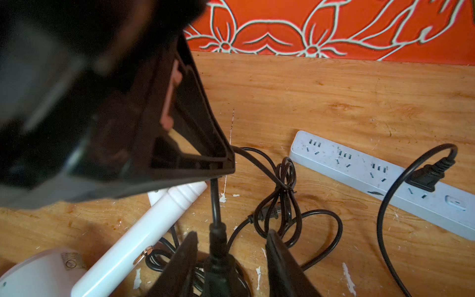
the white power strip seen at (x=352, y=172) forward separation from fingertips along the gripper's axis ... 13 cm.
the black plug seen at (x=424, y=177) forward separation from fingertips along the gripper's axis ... 10 cm.
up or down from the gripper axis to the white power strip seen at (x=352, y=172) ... Down.
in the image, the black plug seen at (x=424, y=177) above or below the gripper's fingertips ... Above.
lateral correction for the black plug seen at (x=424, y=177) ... Right.
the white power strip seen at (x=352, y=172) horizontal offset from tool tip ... 16 cm to the right.
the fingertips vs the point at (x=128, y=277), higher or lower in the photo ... Higher.
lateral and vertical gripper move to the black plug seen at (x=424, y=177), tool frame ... 23 cm to the right / 4 cm down.
